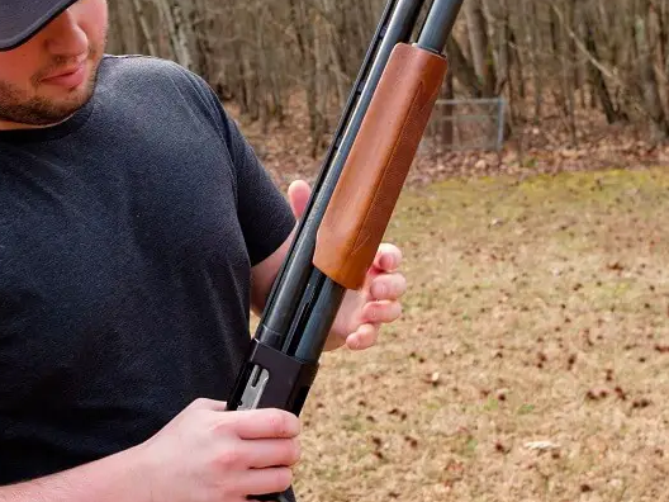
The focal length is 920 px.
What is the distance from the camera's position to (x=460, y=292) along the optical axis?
834 cm

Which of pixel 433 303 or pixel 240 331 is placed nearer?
pixel 240 331

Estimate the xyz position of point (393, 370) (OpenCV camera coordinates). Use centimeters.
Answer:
(43, 88, 670)

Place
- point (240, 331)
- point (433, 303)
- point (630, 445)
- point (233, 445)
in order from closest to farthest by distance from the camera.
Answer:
point (233, 445) < point (240, 331) < point (630, 445) < point (433, 303)

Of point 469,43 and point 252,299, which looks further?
point 469,43

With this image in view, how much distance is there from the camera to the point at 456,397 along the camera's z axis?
616cm

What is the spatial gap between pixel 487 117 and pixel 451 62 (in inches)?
50.0

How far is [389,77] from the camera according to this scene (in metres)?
1.78

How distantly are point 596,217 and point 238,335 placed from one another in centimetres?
930

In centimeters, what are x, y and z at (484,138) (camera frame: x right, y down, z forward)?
(248, -185, 1534)

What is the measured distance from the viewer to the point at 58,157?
1699 millimetres

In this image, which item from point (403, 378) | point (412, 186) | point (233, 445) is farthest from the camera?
point (412, 186)

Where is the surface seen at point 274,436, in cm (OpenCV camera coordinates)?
(-10, 32, 155)

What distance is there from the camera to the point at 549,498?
16.1ft

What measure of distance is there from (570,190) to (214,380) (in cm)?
1092

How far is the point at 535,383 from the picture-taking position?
6251 mm

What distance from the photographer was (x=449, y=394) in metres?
6.21

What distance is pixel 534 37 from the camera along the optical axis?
1606cm

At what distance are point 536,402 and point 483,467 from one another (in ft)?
2.95

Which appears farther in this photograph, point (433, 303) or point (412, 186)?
point (412, 186)

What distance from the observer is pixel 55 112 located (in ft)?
5.45

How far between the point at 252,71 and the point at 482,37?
19.2ft

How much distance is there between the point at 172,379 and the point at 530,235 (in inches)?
347
